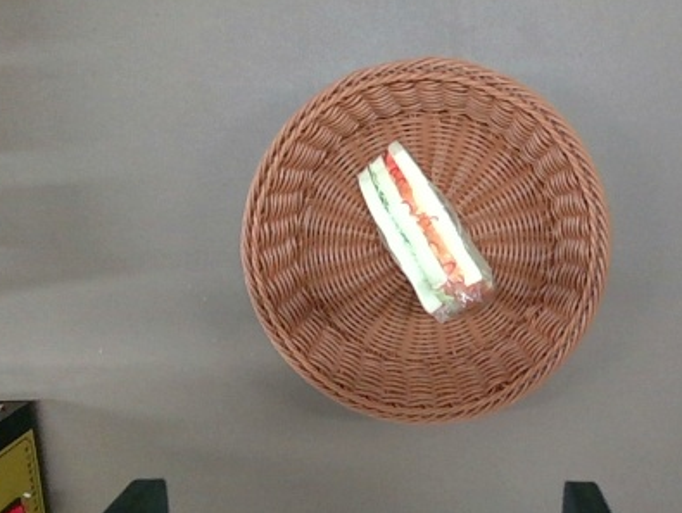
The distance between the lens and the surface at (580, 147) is 0.50 m.
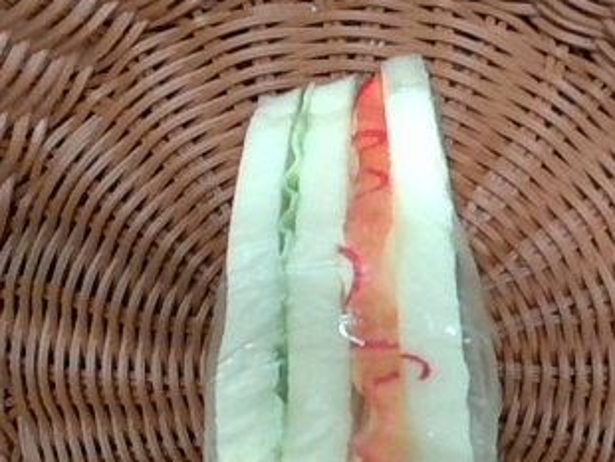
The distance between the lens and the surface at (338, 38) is 0.22 m.
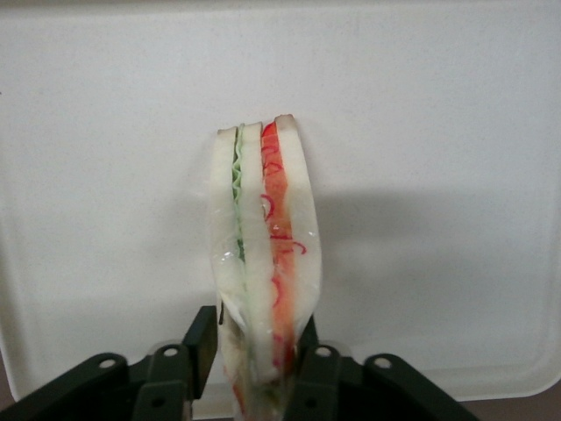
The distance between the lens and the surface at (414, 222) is 0.22 m.
